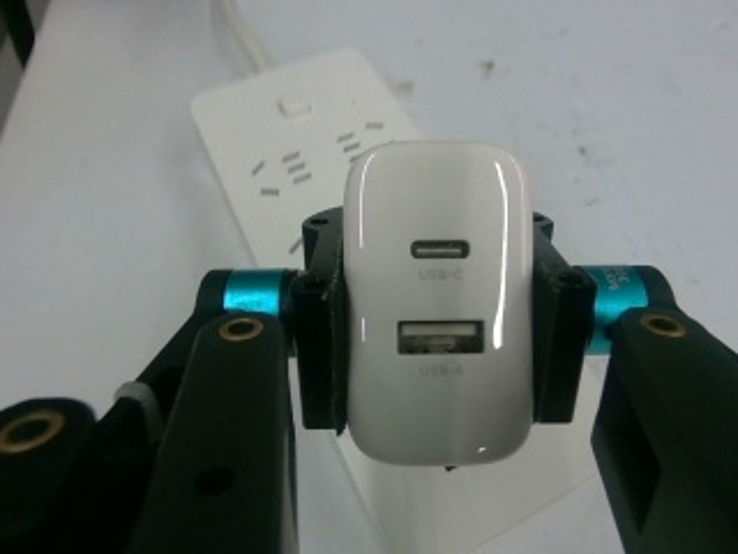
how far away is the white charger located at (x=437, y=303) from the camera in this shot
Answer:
Around 9.4 cm.
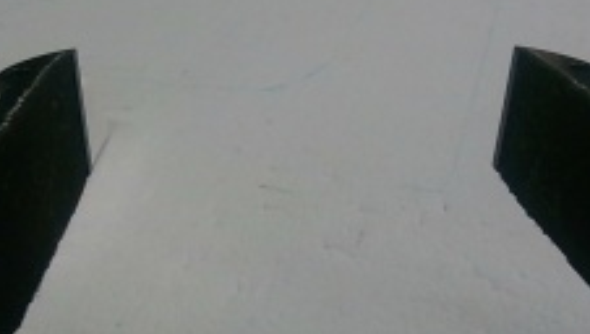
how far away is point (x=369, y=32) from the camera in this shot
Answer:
Around 30.1 cm.
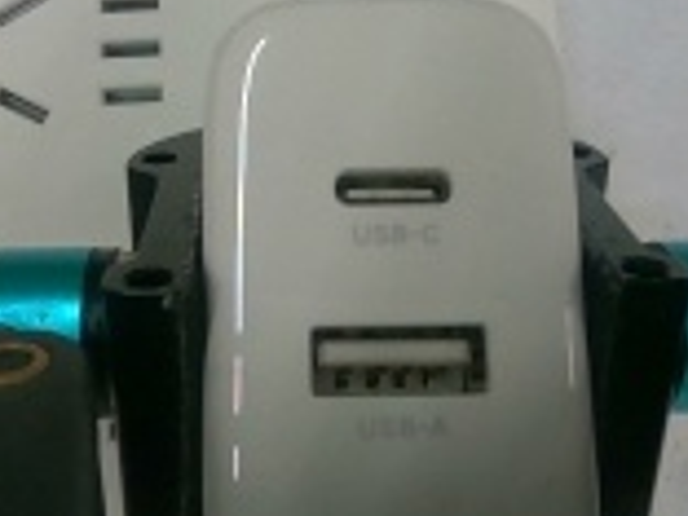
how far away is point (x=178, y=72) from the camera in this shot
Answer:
Around 12.2 cm.
